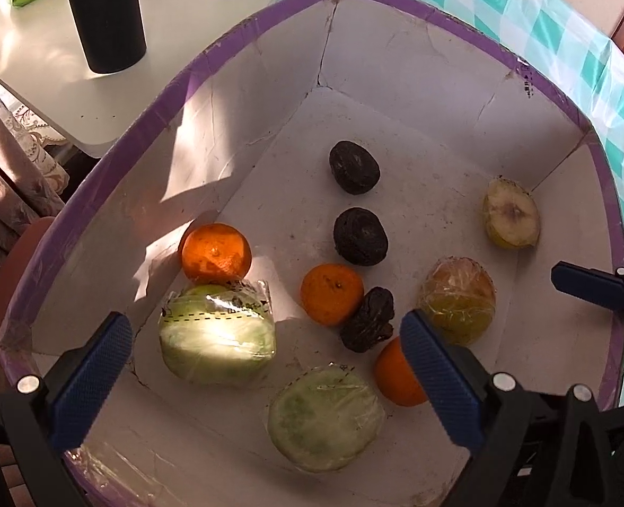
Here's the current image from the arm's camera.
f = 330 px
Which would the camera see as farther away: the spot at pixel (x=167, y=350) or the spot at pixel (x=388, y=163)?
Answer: spot at pixel (x=388, y=163)
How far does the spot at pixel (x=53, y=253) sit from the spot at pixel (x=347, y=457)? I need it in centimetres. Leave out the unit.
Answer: 16.5
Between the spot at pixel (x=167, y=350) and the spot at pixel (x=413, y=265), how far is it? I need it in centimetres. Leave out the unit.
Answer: 17.6
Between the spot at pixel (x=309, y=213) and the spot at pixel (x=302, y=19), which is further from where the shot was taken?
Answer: spot at pixel (x=309, y=213)
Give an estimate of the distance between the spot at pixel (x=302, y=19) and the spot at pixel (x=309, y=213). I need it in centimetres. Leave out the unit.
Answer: 13.9
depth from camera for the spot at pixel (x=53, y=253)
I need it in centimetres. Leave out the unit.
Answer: 8.8
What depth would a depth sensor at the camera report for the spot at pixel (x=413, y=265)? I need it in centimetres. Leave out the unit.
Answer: 23.7
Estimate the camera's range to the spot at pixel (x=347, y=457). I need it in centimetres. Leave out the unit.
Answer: 14.9
